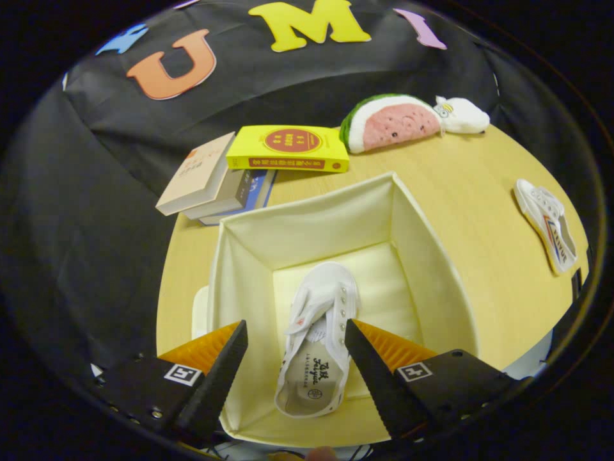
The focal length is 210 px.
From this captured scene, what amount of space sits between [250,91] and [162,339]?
2.669 ft

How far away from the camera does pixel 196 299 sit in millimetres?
322

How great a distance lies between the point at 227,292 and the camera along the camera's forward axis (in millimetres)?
183

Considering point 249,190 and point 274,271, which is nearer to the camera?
point 274,271

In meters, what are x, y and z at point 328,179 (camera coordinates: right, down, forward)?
(0.048, -0.129, 0.442)

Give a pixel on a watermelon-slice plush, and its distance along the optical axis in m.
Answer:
[393,121], 0.378 m

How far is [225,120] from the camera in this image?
1.871ft

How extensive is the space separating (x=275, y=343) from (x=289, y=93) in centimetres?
75.2

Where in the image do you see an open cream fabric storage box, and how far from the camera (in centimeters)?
(435,269), 14.7 centimeters

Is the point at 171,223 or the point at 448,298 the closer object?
the point at 448,298

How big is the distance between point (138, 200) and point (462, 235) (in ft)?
3.44

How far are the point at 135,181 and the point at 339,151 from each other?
2.744ft

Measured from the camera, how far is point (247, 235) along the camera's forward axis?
237mm

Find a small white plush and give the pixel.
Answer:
(460, 115)

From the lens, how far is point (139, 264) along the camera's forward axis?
0.60 metres

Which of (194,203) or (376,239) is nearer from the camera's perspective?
(376,239)

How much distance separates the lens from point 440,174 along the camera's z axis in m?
0.36

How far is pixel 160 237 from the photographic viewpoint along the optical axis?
2.394 feet

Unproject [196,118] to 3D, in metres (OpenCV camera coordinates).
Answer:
(-0.379, -0.453, 0.534)

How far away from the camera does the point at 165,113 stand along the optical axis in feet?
1.56
